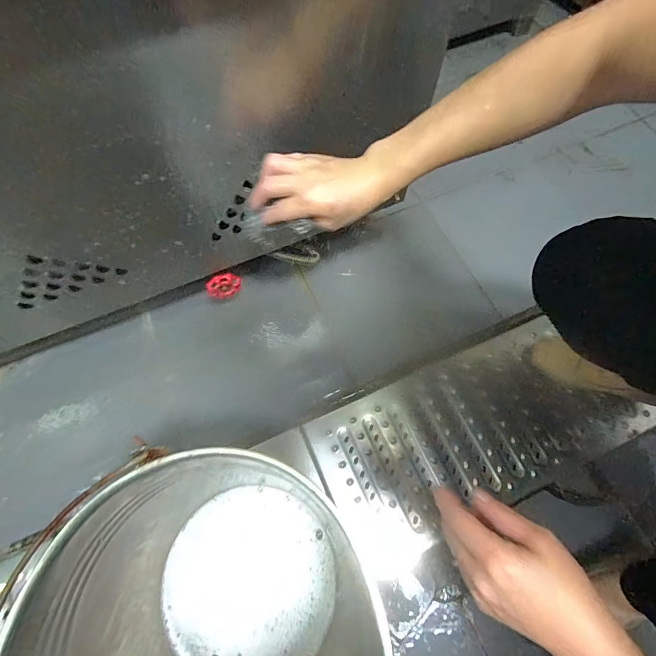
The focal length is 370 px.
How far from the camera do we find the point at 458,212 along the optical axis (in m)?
0.687

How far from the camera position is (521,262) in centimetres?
68.8

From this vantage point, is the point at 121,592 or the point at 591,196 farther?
the point at 591,196

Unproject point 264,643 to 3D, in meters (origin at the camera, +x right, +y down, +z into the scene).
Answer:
(-0.077, 0.383, 0.444)

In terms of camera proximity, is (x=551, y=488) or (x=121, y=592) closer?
(x=121, y=592)

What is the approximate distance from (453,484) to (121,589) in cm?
45.6

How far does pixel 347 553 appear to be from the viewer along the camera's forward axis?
1.602ft

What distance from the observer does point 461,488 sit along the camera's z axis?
1.858ft

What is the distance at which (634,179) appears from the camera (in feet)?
1.930

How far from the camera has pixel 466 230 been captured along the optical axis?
0.693 m

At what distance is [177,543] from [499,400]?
53.6 centimetres

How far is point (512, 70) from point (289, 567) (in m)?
0.578

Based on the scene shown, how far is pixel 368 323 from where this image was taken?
0.701 metres

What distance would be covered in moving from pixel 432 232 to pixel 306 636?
0.654m

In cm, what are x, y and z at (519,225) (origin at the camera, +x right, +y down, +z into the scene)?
(35.4, -19.1, 67.6)

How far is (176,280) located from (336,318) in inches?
11.63

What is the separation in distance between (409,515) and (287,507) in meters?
0.189

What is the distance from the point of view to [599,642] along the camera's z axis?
0.222 m

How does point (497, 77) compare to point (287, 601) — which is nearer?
point (497, 77)

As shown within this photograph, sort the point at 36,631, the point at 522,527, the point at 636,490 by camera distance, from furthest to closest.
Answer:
the point at 636,490 > the point at 36,631 > the point at 522,527

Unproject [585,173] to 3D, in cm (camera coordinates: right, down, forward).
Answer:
(43.1, -25.9, 61.2)

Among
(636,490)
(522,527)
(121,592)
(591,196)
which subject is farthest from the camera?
(591,196)

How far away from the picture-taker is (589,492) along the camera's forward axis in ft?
1.851
